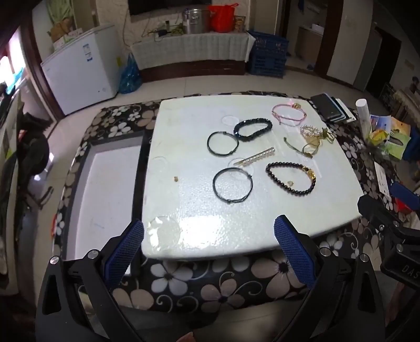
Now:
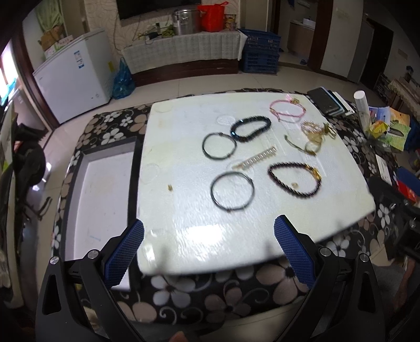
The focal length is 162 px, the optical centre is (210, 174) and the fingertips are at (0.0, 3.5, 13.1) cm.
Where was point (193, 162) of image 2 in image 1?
[198, 157]
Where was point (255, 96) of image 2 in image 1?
[258, 99]
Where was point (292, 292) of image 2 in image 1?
[285, 287]
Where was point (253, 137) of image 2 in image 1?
[254, 137]
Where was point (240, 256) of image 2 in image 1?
[237, 245]
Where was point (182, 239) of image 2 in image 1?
[184, 227]
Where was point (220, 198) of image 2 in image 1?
[221, 190]
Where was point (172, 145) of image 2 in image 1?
[179, 140]
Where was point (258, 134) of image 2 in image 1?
[260, 135]
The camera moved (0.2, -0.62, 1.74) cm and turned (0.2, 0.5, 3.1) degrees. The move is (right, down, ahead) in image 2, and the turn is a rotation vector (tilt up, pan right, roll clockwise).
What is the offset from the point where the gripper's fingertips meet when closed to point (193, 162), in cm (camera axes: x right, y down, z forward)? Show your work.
Match in image 1: (198, 157)
Lens distortion: small
With the camera's turn undone = (198, 157) rotated by (-0.2, -0.5, -3.1) degrees = (196, 158)
Disparity in y = 158 - 162 = -4 px, too small to triangulate
Depth by eye: about 19.8 cm
Right of the camera = (x - centre x) * depth / focal length = (193 - 210) * 19.8 / 162 = -2.1 cm
Down from the camera = (y - centre y) * depth / focal length = (162 - 174) * 19.8 / 162 = -1.5 cm
Offset = (right, down, depth) - fingertips = (-2.1, -1.5, 19.8) - (0.0, 3.5, 13.1) = (-2.1, -5.0, 6.7) cm
Is that point where the fingertips would close? no
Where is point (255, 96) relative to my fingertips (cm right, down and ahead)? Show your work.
Match in image 1: (258, 99)
Lens distortion: too large to triangulate
Depth by eye: about 28.1 cm
Right of the camera: about 8.7 cm
Down from the camera: about -15.1 cm
Offset = (right, down, depth) - fingertips = (8.7, -15.1, 28.1) - (0.0, 3.5, 13.1) = (8.7, -18.6, 15.0) cm
Is that point where the fingertips would close? no
